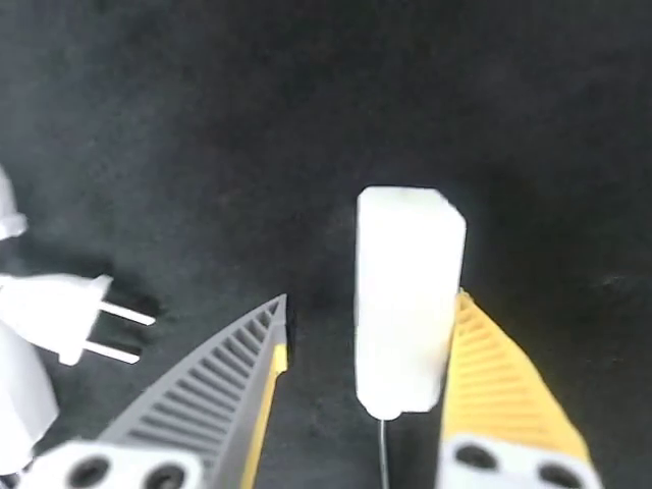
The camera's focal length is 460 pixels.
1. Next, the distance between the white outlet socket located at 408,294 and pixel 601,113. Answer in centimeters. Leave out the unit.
6.6
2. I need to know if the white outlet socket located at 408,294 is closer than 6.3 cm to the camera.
No
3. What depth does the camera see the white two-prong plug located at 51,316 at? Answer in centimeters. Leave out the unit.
12.3
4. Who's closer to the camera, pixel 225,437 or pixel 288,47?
pixel 225,437
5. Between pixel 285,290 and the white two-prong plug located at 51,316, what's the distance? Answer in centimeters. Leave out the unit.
6.2
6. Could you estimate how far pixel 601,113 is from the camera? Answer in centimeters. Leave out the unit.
11.3
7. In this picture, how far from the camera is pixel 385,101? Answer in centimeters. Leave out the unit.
11.5
